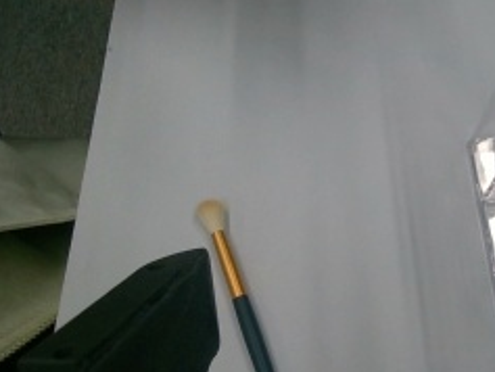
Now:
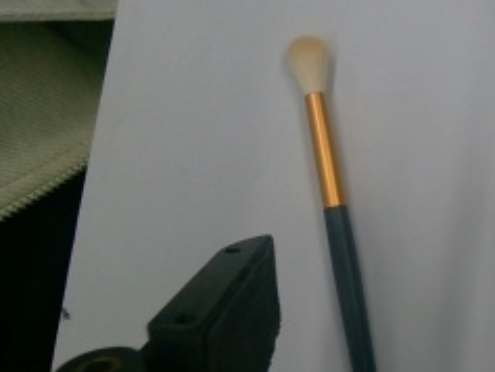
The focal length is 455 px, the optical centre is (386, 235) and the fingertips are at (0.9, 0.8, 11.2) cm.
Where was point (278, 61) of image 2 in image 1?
[191, 218]
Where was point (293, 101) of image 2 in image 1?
[203, 239]
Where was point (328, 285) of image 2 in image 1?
[242, 351]
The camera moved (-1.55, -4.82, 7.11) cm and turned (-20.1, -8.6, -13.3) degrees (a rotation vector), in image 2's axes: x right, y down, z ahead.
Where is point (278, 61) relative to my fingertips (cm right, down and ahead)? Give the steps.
In image 1: (191, 218)
Lens distortion: small
Without the rotation = (191, 218) rotated by (20.1, 8.6, 13.3) degrees = (282, 15)
Shift in y = 15 − 61 = -46 px
Pixels from centre = 15 − 235 = -220 px
Depth = (focal length × move down − pixels from centre × move ahead) ÷ shift = (455 × (-4.82) − (-220) × 7.11) ÷ (-46) = (-2193.1 − (-1564.2)) ÷ (-46) = -628.9 ÷ (-46) = 13.7 cm
Right of the camera = (x − centre x) × depth ÷ focal length = (278 − 386) × 13.7 ÷ 455 = -3.3 cm
Down from the camera = (y − centre y) × depth ÷ focal length = (61 − 235) × 13.7 ÷ 455 = -5.2 cm
From the fingertips = (right, down, depth) − fingertips = (-3.3, -5.2, 13.7) − (0.9, 0.8, 11.2) = (-4.2, -6.0, 2.5) cm
If I closed now, would that point be between the fingertips? no
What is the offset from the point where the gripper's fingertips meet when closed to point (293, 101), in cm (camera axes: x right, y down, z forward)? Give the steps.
In image 1: (203, 239)
Lens distortion: small
Without the rotation = (203, 239) rotated by (20.1, 8.6, 13.3) degrees = (291, 41)
Shift in y = 41 − 101 = -60 px
Pixels from centre = 41 − 235 = -194 px
Depth = (focal length × move down − pixels from centre × move ahead) ÷ shift = (455 × (-4.82) − (-194) × 7.11) ÷ (-60) = (-2193.1 − (-1379.34)) ÷ (-60) = -813.76 ÷ (-60) = 13.6 cm
Right of the camera = (x − centre x) × depth ÷ focal length = (293 − 386) × 13.6 ÷ 455 = -2.8 cm
Down from the camera = (y − centre y) × depth ÷ focal length = (101 − 235) × 13.6 ÷ 455 = -4.0 cm
From the fingertips = (right, down, depth) − fingertips = (-2.8, -4.0, 13.6) − (0.9, 0.8, 11.2) = (-3.7, -4.8, 2.4) cm
If I closed now, would that point be between the fingertips? no
